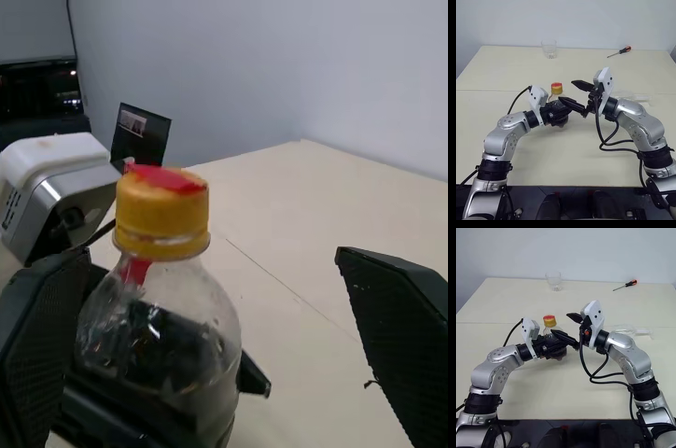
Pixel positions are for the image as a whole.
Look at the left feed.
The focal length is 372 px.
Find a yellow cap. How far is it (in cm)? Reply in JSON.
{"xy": [161, 213], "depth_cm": 10.0}
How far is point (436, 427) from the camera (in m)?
0.065
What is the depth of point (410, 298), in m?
0.071
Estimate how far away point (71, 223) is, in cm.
13.0
